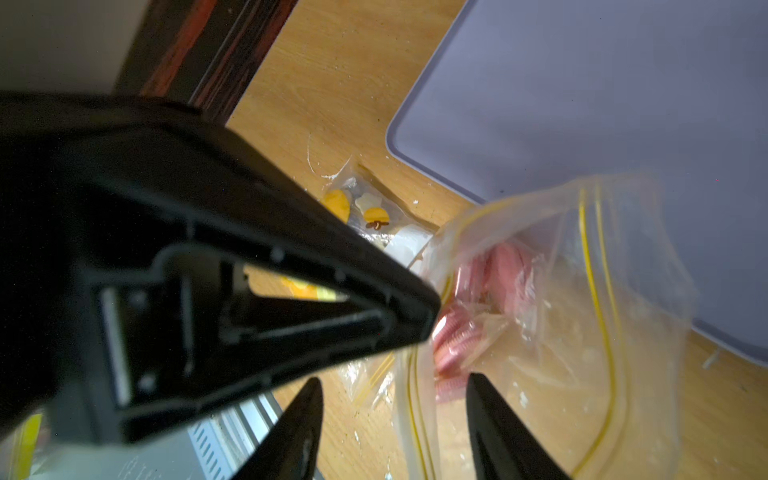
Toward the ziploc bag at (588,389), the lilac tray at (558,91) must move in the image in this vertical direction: down.
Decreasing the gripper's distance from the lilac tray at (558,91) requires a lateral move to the right.
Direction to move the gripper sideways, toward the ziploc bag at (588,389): right.
